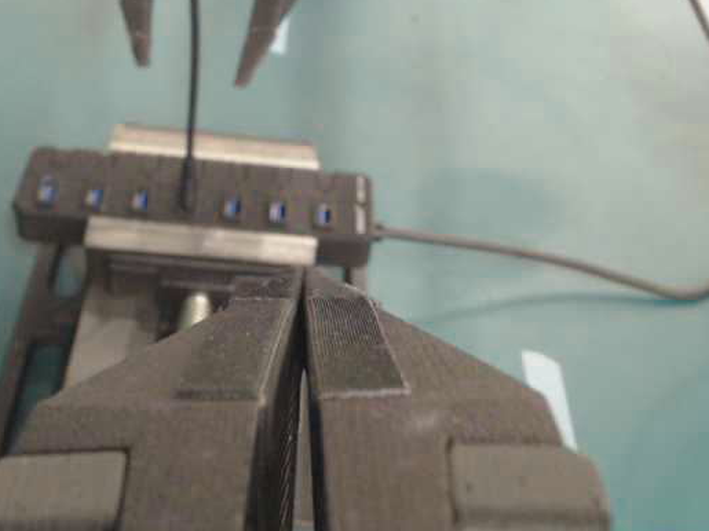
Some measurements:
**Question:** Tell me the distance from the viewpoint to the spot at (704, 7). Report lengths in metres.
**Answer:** ~0.683 metres

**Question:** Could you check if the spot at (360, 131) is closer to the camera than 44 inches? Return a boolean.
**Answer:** true

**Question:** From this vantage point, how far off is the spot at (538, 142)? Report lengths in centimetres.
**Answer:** ~54.6 centimetres

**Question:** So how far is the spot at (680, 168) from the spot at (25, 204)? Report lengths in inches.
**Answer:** ~15.3 inches

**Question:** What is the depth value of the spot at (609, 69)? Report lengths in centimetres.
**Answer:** ~60.7 centimetres

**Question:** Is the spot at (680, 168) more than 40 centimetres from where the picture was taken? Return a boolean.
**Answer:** true

